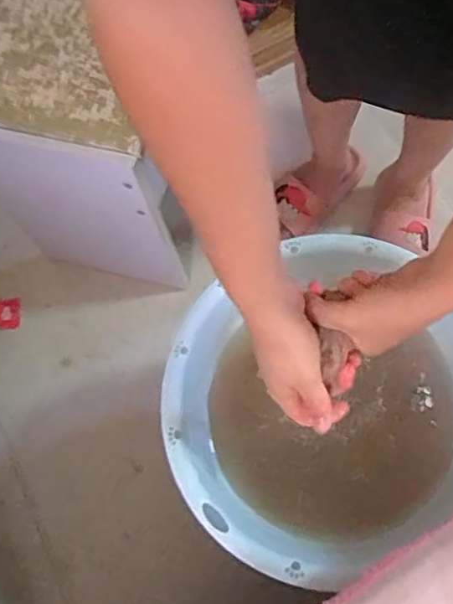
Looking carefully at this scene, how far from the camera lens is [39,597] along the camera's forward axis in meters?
0.861

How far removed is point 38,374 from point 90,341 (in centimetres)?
8.9

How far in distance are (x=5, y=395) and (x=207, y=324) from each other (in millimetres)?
499

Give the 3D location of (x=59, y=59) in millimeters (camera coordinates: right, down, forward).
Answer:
(-181, -268, 658)

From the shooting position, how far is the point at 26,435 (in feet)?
3.073

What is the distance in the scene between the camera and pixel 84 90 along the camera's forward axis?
2.141ft

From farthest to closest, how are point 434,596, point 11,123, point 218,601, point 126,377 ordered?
1. point 126,377
2. point 218,601
3. point 11,123
4. point 434,596

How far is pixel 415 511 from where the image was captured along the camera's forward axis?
0.559 m

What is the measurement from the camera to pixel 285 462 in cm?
59.8

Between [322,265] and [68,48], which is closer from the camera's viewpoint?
[322,265]

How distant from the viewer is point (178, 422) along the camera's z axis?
55.7cm

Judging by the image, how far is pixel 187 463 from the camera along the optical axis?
54.1 centimetres

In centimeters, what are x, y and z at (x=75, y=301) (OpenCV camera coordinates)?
(-23.9, -0.5, 100.0)

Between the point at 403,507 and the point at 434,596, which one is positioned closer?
the point at 434,596

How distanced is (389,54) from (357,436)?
41.8cm

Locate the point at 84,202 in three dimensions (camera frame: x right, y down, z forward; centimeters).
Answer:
(-17.1, -12.5, 74.9)

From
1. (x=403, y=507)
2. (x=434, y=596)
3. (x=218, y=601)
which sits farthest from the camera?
(x=218, y=601)

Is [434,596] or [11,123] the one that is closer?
[434,596]

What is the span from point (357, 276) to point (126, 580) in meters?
0.619

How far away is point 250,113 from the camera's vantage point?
36.8 centimetres

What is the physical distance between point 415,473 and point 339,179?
51.5cm

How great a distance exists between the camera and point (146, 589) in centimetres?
88.0

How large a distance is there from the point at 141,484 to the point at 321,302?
572mm
